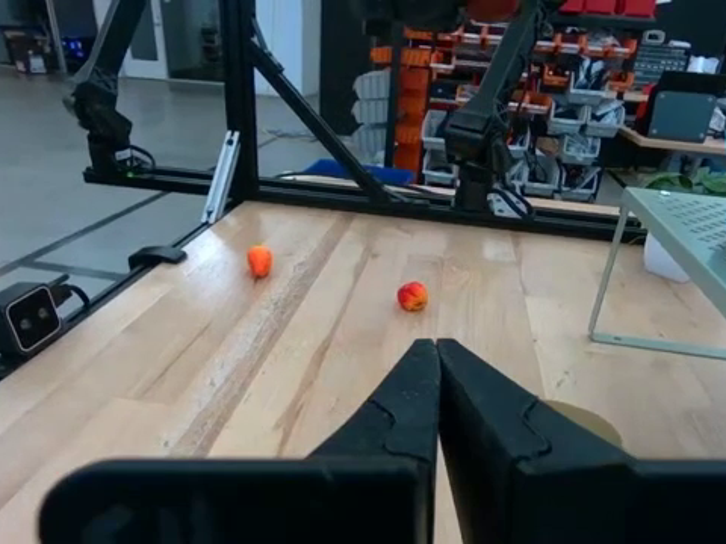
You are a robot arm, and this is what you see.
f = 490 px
The camera's distance to pixel (572, 496) comes out to 4.2 centimeters.
Pixel (442, 358) is at a depth of 9.2 centimeters.
The straight-line distance between pixel (6, 165) and pixel (587, 321) is 427.9 centimeters.
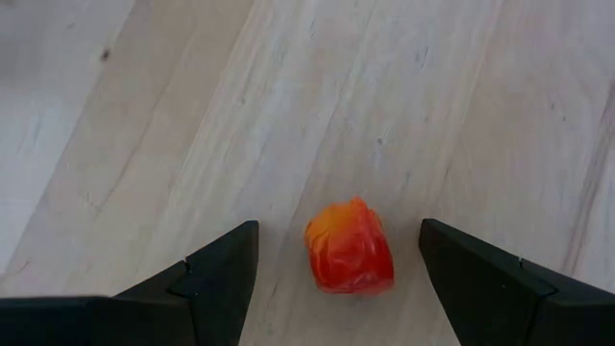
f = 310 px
The camera's distance to pixel (550, 156) comes out to 11.7 centimeters.
Pixel (593, 239) is at a depth of 11.2 centimeters.
The straight-line distance between pixel (550, 156) and pixel (593, 239) is 3.3 centimeters.
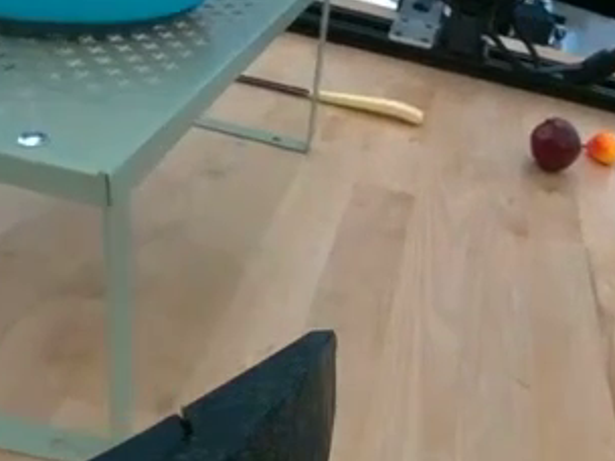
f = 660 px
The camera's distance to pixel (520, 221) comes out to 50.7 centimeters.
Pixel (541, 278) is at a depth of 45.0 centimeters.
The straight-line distance between pixel (541, 278) and pixel (427, 23) is 45.2 centimeters.
